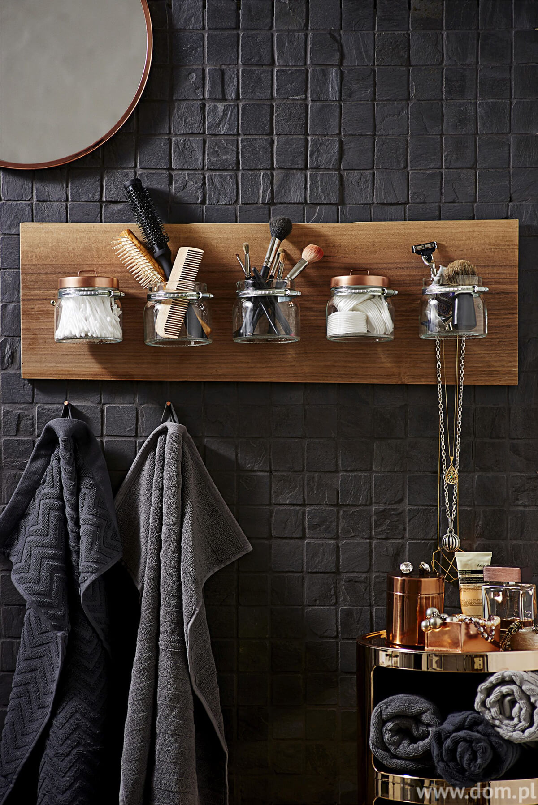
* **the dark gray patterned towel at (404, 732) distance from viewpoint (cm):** 109.3
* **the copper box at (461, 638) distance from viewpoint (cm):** 111.3
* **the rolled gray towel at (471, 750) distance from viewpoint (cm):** 104.4
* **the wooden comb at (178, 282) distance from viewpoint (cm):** 119.4
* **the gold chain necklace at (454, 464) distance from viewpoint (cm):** 127.1
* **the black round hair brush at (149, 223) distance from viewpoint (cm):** 122.2
